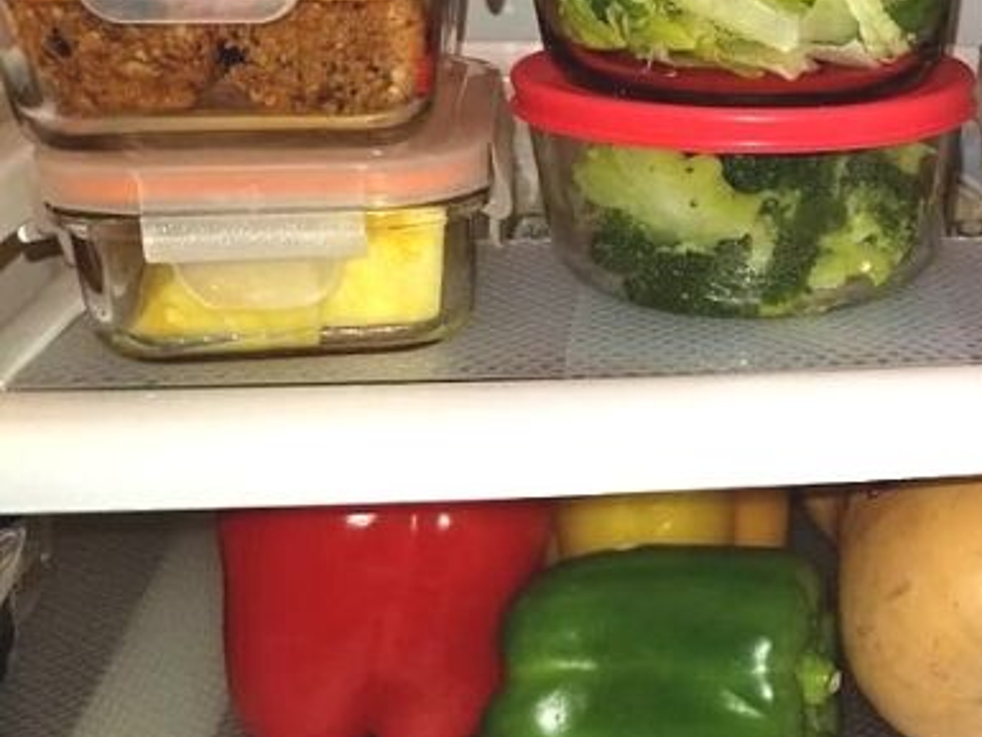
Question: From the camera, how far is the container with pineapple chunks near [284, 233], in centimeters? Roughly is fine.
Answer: around 73 cm

